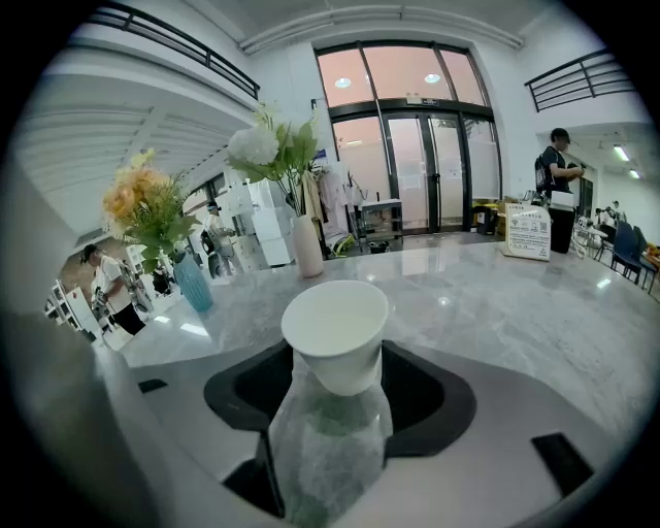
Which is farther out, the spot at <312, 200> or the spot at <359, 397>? spot at <312, 200>
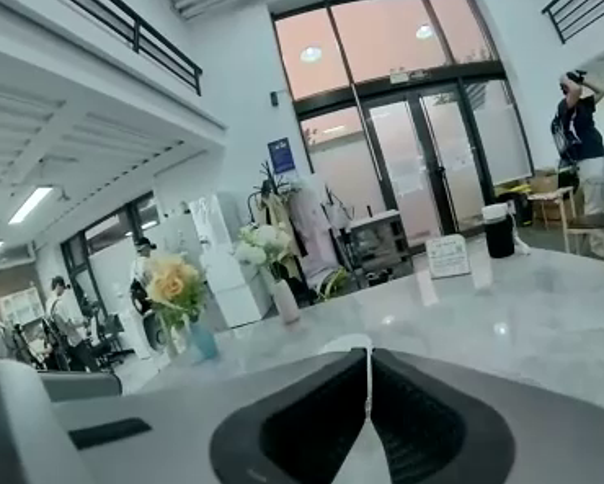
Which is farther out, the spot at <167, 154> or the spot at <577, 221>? spot at <167, 154>
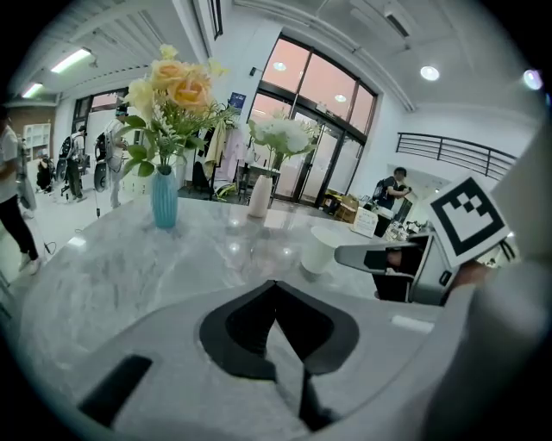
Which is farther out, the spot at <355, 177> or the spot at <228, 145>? spot at <355, 177>
